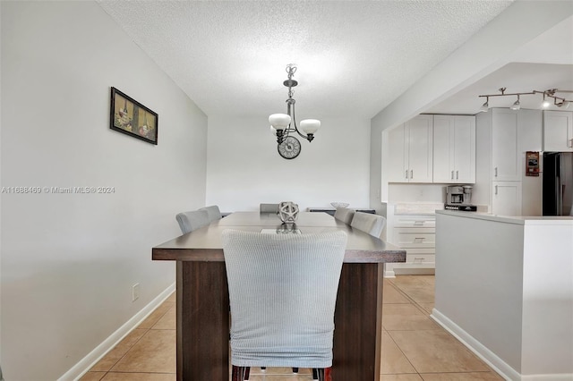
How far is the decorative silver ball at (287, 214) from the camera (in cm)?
194.6
